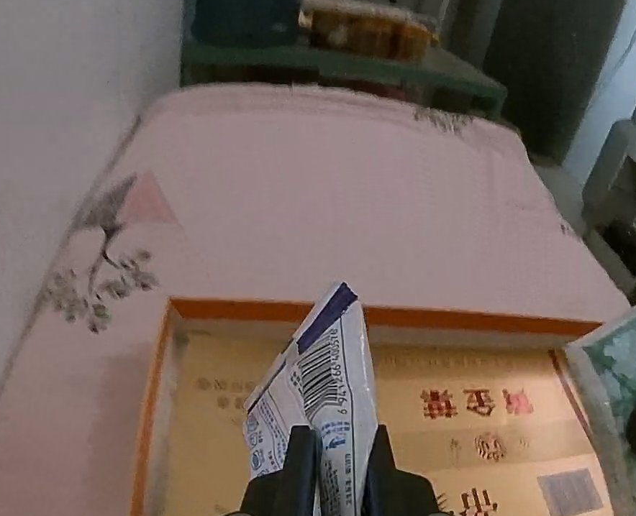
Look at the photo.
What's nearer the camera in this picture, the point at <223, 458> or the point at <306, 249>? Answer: The point at <223, 458> is closer.
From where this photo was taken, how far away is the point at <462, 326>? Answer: 10.3 inches from the camera.
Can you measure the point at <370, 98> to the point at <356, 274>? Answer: My estimate is 14.7 inches.
